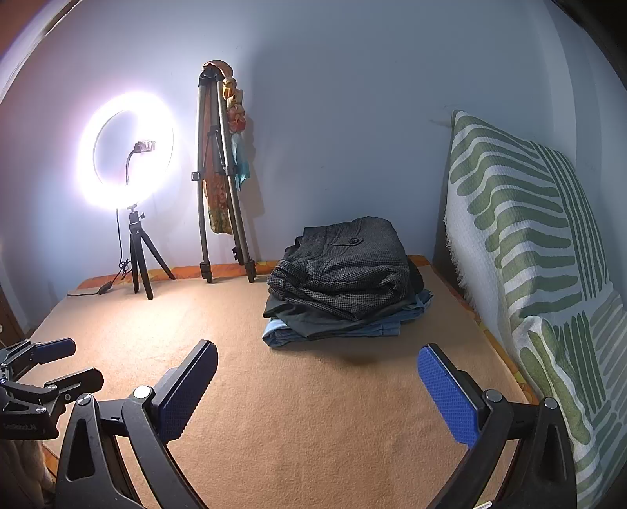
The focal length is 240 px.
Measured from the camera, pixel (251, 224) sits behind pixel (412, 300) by 24.1 cm.
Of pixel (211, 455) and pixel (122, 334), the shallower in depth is pixel (211, 455).
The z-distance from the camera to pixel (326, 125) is 47.0 cm.
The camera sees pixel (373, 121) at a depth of 46.8 cm.
